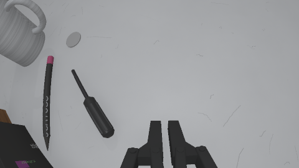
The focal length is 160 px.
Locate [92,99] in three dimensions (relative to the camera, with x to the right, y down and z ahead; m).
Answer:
(-0.056, 0.016, 0.149)

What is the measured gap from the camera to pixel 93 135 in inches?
5.86

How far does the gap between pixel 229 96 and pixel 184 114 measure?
4.8cm

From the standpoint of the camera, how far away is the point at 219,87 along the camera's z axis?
0.467 feet

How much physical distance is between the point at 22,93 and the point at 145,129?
19.4cm

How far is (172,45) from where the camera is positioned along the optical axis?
0.163m

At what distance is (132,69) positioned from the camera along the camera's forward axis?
0.534 ft

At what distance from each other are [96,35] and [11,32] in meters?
0.119

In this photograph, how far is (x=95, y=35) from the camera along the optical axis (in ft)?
0.609

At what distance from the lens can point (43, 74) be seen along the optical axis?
0.603 feet

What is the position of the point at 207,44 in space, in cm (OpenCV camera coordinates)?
(6.2, -4.2, 15.7)

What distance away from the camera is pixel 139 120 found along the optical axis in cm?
14.6

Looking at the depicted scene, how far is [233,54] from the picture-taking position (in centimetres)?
14.9

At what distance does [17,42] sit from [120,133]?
0.598 ft

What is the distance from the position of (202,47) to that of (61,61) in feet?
0.573

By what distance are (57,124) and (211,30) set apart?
0.209 meters

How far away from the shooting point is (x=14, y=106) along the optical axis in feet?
0.592

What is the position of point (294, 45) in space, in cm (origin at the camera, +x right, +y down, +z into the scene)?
(18.9, -4.9, 13.8)
